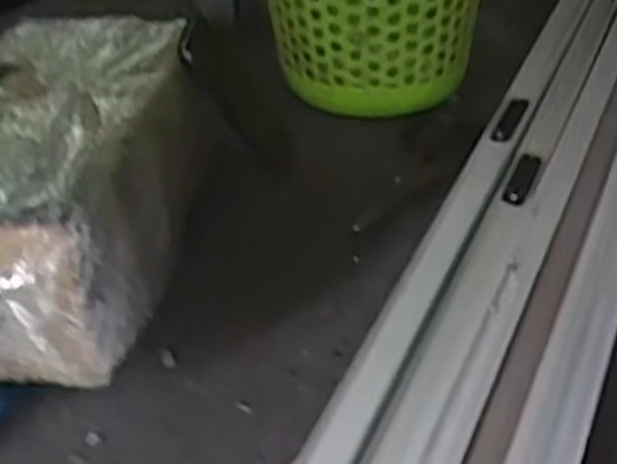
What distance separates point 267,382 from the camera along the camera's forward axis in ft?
2.02

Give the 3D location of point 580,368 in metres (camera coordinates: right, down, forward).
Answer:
(0.171, 0.085, 0.586)

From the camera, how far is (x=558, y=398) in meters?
0.56

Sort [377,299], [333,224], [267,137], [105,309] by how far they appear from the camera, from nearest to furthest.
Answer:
[105,309] < [377,299] < [333,224] < [267,137]

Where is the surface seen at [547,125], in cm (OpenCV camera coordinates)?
(20.5, -9.1, 81.0)

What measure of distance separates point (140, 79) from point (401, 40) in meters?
0.26

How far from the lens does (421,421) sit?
0.58m

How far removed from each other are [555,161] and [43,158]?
40.0cm

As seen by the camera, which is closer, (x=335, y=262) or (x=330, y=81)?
(x=335, y=262)

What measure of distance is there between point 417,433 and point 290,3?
451 mm

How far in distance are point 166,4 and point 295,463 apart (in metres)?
0.78

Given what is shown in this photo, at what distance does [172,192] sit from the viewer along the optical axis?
0.68 m

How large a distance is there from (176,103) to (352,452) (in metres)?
0.30

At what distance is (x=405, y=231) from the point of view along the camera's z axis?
2.398 ft

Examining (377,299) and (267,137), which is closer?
(377,299)

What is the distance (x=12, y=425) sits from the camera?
0.58 metres

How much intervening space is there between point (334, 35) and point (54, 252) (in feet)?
1.36

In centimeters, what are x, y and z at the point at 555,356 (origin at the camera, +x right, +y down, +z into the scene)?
(15.6, 7.8, 59.0)

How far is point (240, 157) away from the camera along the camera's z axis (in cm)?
78.0

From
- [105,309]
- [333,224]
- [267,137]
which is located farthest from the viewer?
[267,137]

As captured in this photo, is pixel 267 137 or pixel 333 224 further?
pixel 267 137

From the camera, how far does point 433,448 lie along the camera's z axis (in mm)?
573

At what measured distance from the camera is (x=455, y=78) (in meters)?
0.92
